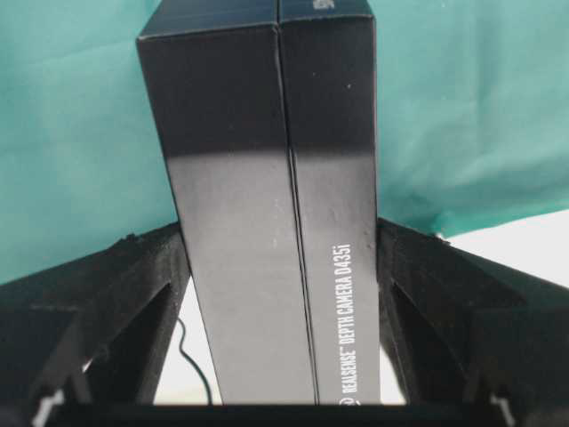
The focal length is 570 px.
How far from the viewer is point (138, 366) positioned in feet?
0.417

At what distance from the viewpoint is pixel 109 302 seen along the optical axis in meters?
0.103

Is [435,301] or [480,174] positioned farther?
[480,174]

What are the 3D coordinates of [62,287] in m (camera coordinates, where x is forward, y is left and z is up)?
(0.103, 0.039, -0.014)

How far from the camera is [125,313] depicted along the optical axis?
111mm

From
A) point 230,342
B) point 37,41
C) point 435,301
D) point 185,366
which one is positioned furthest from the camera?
point 185,366

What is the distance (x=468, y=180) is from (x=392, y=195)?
0.244ft

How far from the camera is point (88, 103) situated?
0.460m

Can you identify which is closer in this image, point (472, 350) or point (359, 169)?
point (472, 350)

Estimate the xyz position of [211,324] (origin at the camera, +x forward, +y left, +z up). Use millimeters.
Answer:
(163, 19, -33)

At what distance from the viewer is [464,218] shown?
554mm

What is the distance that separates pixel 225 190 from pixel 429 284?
5.4 centimetres

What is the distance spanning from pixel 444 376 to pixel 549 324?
0.133ft

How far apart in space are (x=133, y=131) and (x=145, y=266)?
1.230ft

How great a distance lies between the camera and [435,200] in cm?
53.8

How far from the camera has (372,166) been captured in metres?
0.136

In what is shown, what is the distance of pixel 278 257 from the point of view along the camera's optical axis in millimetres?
151

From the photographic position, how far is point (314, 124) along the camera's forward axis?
0.425 ft

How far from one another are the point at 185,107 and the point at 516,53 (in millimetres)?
426

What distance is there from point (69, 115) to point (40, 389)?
0.412m

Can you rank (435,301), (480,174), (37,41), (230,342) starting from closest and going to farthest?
(435,301)
(230,342)
(37,41)
(480,174)

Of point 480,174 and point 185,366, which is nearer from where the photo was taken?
point 480,174

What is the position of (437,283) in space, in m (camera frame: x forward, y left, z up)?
(0.111, -0.032, -0.015)
